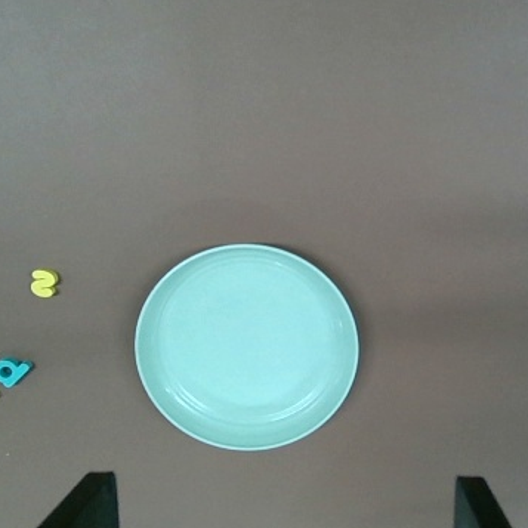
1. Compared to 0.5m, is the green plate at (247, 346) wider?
no
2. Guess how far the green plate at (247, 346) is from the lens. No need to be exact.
around 53cm
